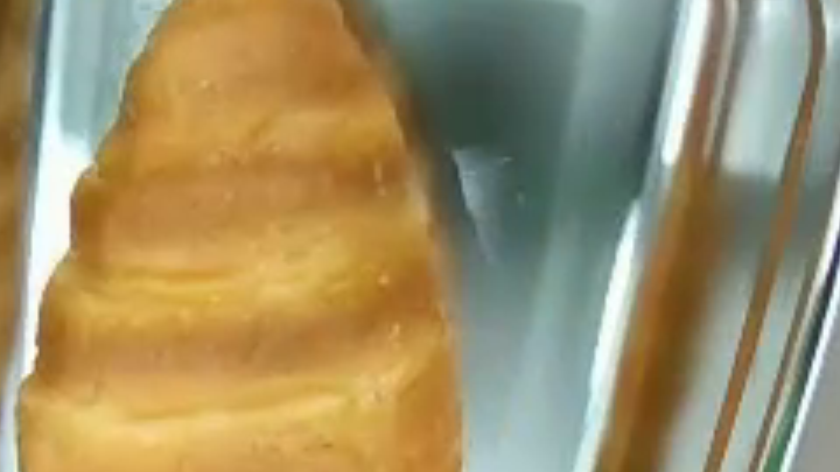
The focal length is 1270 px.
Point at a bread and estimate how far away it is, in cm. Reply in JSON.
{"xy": [236, 410], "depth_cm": 16.7}
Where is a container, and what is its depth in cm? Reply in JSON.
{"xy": [635, 15], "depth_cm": 18.4}
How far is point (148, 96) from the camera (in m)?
0.176
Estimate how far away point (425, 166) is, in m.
0.195
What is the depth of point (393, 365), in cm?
17.1
